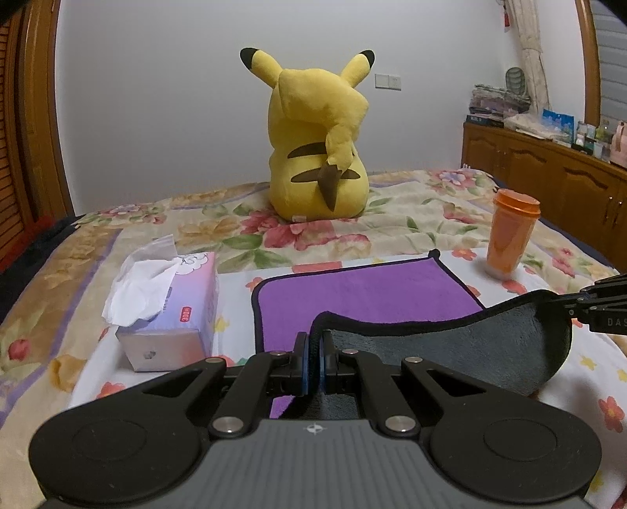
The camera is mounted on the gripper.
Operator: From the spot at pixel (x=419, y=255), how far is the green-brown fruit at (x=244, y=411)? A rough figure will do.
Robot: This image doesn't seem to have a green-brown fruit in it.
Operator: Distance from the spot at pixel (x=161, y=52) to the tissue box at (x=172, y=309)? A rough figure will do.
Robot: 62 inches
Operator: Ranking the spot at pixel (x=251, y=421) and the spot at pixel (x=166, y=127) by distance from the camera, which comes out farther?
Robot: The spot at pixel (x=166, y=127)
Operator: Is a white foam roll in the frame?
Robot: No
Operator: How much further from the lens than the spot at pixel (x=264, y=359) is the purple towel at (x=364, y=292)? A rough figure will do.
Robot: 11 inches
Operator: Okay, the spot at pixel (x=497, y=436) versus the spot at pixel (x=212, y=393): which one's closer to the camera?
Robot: The spot at pixel (x=497, y=436)
